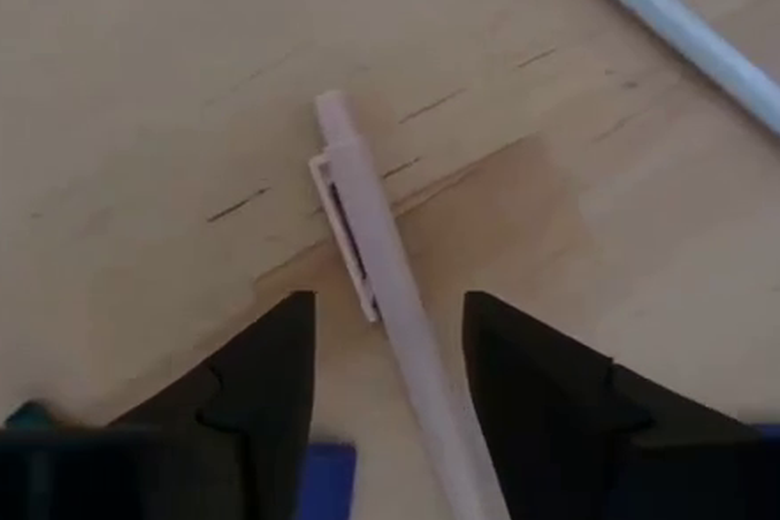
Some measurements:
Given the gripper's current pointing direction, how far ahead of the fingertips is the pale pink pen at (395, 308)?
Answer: 0.8 inches
